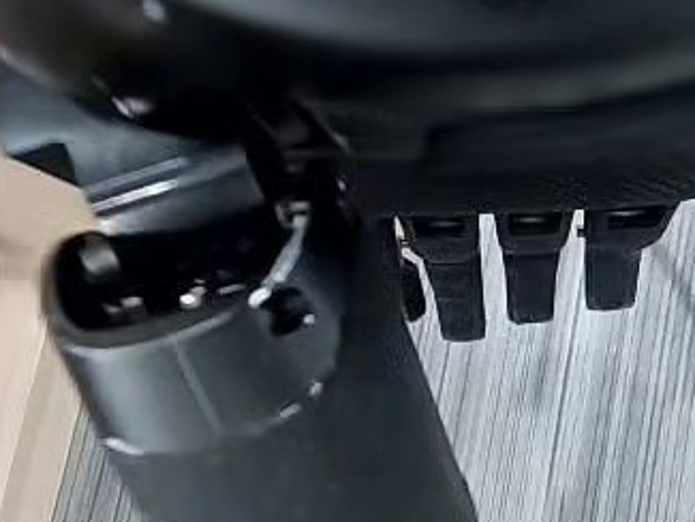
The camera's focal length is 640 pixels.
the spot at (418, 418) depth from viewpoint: 7.3 cm.
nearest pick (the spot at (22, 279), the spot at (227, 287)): The spot at (227, 287).
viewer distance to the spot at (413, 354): 7.6 cm.
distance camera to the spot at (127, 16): 5.3 cm.
